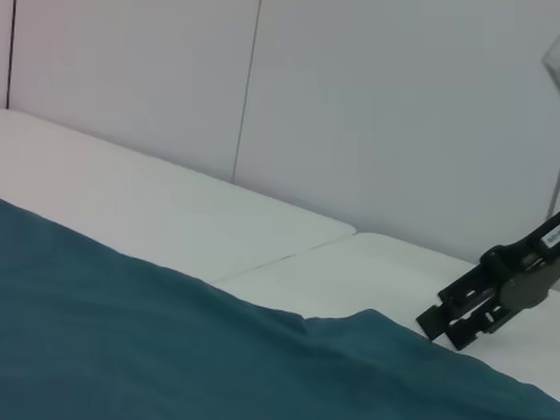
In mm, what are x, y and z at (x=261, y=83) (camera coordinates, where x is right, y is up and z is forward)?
(-23, 155, 982)

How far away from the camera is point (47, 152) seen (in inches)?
38.91

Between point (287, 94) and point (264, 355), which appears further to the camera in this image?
point (287, 94)

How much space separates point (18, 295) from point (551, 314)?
476mm

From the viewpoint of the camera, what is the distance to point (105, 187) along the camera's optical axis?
888mm

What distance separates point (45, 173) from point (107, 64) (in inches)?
9.98

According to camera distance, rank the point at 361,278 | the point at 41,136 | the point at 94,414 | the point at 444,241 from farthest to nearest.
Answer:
the point at 41,136
the point at 444,241
the point at 361,278
the point at 94,414

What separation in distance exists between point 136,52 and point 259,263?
0.452 meters

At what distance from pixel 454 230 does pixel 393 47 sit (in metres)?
0.215

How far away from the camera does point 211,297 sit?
2.007ft

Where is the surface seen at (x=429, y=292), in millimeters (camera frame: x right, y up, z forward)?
(141, -78, 742)

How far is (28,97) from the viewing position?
46.15 inches

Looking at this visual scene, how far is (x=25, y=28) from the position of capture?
1.152 m

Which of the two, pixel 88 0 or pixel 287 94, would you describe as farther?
pixel 88 0

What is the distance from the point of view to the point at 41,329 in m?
0.522

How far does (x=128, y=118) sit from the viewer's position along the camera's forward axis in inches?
42.93

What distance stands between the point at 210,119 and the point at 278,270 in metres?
0.356

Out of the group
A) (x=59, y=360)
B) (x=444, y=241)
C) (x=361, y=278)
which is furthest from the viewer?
(x=444, y=241)

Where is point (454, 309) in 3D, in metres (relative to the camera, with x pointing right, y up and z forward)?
(0.129, -0.074, 0.584)

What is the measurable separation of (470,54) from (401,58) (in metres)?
0.078

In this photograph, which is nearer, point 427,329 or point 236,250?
point 427,329

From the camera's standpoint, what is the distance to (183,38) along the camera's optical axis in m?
1.028

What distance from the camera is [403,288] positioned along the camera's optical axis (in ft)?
2.433
